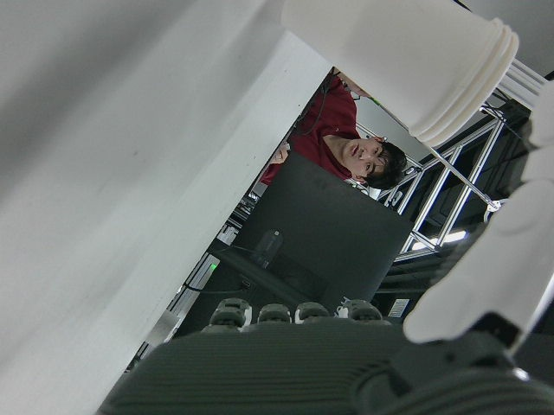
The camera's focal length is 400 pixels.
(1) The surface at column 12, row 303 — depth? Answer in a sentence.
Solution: The surface at column 12, row 303 has a depth from the camera of 0.144 meters.
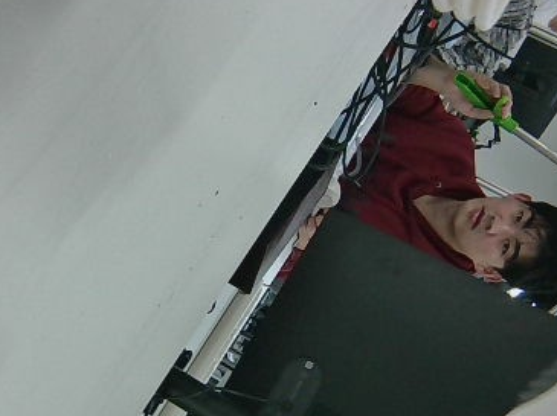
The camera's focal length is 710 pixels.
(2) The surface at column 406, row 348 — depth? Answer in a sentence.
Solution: The surface at column 406, row 348 has a depth from the camera of 0.764 meters.
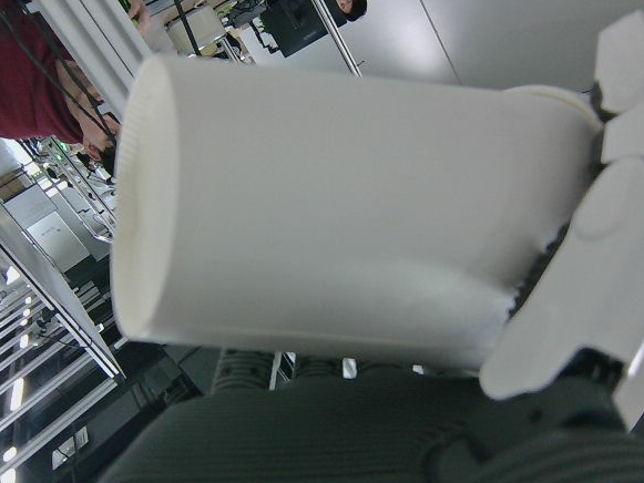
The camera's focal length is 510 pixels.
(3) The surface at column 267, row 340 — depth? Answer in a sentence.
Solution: The surface at column 267, row 340 has a depth from the camera of 0.133 meters.
